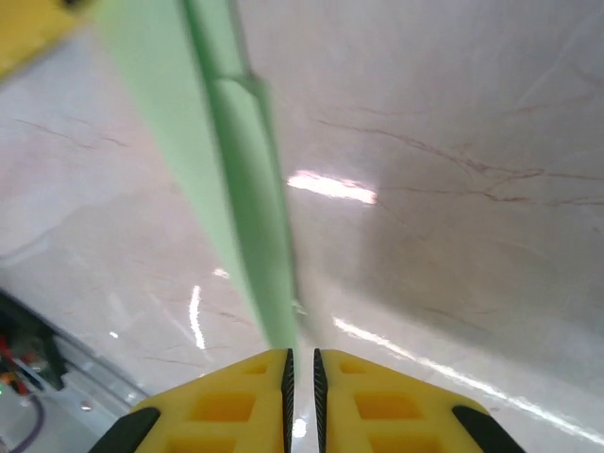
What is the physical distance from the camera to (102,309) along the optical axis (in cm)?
21.0

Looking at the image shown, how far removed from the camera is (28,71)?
14.7cm

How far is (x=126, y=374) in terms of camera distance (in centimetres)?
23.3

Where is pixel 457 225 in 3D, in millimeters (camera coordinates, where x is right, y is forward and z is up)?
(37, 85, 1)

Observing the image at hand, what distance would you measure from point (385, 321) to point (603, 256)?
54 mm

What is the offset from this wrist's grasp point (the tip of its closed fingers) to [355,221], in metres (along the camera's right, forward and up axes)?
(0.014, 0.006, 0.037)

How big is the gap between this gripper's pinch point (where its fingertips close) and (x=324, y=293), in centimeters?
2.8

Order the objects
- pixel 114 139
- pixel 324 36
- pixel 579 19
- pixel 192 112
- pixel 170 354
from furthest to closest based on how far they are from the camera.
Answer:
pixel 170 354 > pixel 114 139 > pixel 192 112 > pixel 324 36 > pixel 579 19

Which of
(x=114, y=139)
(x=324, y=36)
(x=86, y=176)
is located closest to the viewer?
(x=324, y=36)

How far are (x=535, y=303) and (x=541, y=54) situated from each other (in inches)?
2.06

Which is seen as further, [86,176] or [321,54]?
[86,176]

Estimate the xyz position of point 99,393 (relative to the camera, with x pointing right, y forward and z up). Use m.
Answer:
(-0.151, 0.281, -0.126)

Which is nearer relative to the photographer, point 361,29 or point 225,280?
point 361,29

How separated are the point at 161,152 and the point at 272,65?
5.5 centimetres

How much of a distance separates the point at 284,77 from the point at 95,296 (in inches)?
6.97

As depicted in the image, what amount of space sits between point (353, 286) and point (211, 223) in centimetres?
5.4

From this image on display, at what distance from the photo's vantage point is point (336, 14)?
7.9 cm

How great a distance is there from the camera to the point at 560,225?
0.242 ft

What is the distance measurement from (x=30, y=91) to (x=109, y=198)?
54 mm

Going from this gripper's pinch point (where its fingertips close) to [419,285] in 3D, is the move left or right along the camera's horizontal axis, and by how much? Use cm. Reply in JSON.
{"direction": "right", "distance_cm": 3.0}

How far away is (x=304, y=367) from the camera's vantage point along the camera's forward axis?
13.7cm

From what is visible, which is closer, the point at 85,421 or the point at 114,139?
the point at 114,139

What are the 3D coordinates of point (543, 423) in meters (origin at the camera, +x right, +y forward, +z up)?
(0.064, 0.095, -0.051)

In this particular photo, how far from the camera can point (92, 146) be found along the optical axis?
0.480 feet

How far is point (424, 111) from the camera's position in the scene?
0.256 ft

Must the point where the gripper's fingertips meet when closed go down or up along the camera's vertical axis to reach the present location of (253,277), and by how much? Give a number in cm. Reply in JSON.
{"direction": "up", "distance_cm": 1.8}

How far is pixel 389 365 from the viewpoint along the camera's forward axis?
114 millimetres
